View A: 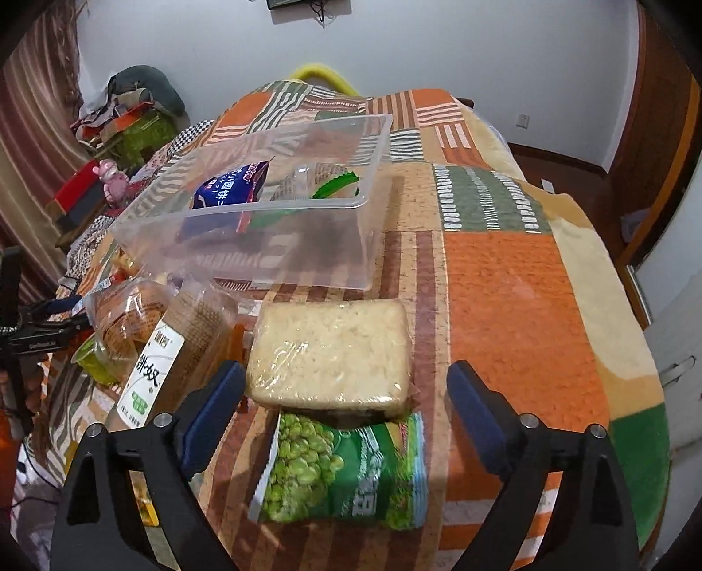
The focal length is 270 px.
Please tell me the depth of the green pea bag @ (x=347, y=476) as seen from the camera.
85 millimetres
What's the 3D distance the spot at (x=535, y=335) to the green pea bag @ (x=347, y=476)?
131 millimetres
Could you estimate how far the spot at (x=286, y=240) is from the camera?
158 millimetres
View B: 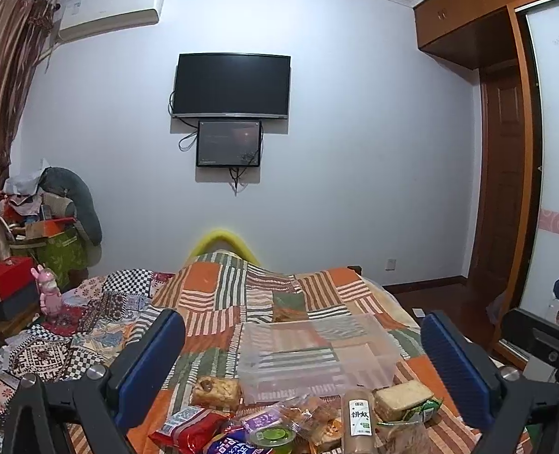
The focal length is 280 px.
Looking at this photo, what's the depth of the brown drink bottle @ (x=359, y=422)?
276 millimetres
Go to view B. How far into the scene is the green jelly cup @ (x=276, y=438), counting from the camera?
277 millimetres
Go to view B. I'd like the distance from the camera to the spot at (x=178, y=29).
1503 millimetres
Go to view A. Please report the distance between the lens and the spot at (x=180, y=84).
1110 millimetres
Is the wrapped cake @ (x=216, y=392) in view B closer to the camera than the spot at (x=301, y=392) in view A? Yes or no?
no
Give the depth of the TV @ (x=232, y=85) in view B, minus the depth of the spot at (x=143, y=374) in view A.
1484 millimetres
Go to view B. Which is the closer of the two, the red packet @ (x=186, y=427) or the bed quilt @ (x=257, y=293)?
the red packet
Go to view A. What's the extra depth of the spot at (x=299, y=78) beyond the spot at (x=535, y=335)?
1041 millimetres
